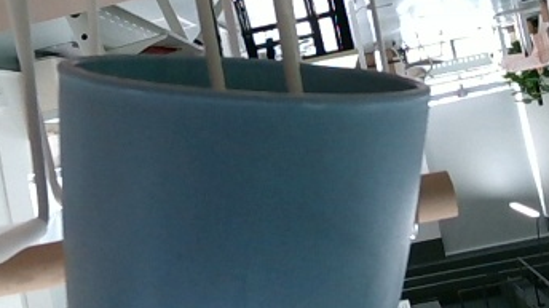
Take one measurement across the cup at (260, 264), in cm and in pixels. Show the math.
Physical size ≈ 6.6 cm
Edge pixels: (64, 264), (406, 264)
Size in pixels = 406 - 64 = 342 px
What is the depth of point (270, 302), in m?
0.105
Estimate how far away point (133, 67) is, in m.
0.139
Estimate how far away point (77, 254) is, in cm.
11.4
